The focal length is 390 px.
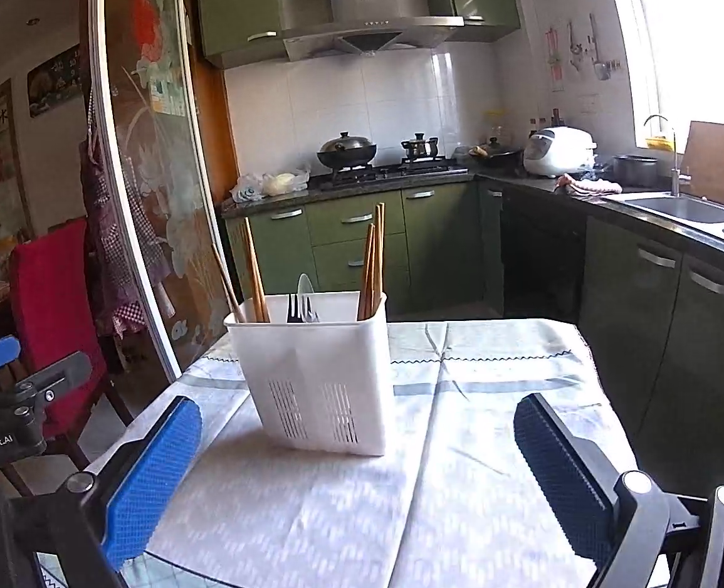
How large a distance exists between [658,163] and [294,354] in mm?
1535

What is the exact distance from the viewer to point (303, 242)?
6.215 ft

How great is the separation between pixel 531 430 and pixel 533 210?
4.634 ft

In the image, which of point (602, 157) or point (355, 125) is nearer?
point (602, 157)

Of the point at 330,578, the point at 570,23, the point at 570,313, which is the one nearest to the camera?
the point at 330,578

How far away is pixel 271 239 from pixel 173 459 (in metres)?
1.85

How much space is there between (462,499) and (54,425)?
117.2 centimetres

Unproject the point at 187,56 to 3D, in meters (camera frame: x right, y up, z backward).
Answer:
(-0.848, 1.171, -1.495)

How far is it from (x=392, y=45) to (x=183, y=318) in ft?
6.28

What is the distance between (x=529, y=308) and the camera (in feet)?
5.03

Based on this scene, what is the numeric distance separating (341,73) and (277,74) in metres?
0.40

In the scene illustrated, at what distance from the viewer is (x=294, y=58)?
6.443 feet

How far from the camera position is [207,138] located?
5.823 feet

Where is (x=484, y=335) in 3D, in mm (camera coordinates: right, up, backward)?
(184, -62, -560)

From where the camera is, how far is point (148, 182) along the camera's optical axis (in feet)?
3.52

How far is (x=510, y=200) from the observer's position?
1504mm

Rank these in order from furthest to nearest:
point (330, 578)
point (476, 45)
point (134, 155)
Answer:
point (476, 45)
point (134, 155)
point (330, 578)

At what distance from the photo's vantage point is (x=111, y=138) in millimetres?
806

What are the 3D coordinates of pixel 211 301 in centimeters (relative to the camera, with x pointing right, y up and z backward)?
(-64.4, -3.1, -157.4)

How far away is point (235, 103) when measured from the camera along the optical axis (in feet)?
6.85

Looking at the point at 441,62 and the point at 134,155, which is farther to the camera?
the point at 441,62

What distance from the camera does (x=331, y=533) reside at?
0.941 ft

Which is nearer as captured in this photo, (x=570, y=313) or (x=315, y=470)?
(x=315, y=470)
